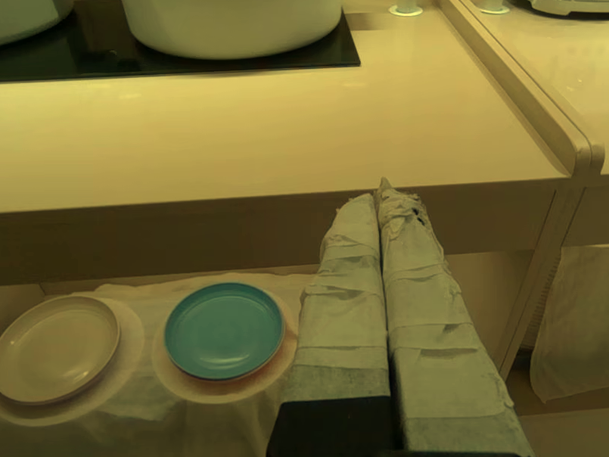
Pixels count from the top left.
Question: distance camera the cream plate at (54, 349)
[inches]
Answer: 31 in

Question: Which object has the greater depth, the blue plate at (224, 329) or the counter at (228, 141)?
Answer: The blue plate

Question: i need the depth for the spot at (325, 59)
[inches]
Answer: 25 in

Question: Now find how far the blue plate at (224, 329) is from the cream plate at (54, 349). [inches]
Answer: 11 in

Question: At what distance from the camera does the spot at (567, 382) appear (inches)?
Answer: 30 in

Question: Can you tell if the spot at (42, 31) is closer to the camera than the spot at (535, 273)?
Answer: No

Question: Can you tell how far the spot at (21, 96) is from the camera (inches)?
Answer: 23 in

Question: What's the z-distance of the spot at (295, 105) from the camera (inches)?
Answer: 22 in

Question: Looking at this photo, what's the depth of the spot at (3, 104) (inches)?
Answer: 23 in

